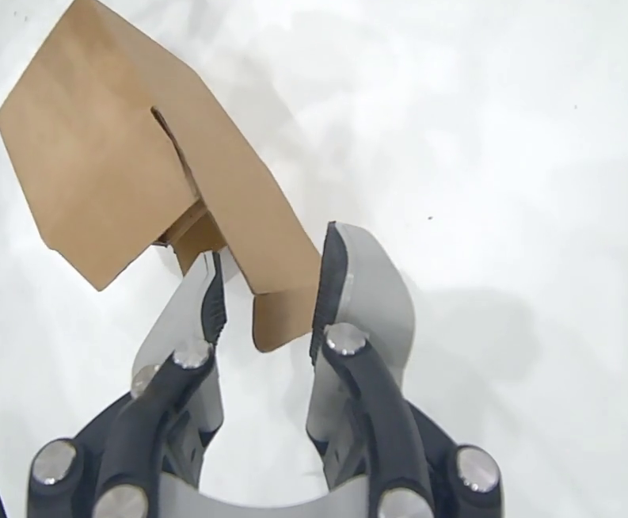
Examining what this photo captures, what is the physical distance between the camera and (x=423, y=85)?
0.570 ft

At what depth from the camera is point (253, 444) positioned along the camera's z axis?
203mm

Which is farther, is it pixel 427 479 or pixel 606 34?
pixel 606 34

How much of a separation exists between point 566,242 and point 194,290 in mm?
144

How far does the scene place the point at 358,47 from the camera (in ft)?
0.607

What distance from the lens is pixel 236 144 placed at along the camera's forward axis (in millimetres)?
186

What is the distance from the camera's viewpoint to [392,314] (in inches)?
3.46

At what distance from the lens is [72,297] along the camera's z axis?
0.261 m

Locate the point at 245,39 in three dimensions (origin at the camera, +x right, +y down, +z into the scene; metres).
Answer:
(-0.039, -0.126, 0.208)

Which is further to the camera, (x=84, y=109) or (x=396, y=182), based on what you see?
(x=396, y=182)

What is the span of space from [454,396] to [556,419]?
39 millimetres

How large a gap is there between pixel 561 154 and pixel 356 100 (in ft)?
0.302

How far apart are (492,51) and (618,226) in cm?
8.9

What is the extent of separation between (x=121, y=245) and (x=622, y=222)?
0.647 ft

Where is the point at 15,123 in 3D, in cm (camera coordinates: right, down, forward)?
(-14.0, -6.4, 15.9)

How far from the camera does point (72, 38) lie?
5.74 inches

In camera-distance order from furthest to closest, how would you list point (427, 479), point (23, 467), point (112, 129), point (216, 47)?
point (23, 467)
point (216, 47)
point (112, 129)
point (427, 479)

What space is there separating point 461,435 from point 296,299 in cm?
9.6

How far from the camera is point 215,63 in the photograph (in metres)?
0.215

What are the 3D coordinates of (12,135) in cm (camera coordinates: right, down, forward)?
(-14.2, -5.8, 16.0)

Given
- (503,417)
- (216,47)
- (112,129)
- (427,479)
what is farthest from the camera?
(216,47)

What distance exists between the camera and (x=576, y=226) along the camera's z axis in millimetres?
152

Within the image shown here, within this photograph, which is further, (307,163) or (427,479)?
(307,163)
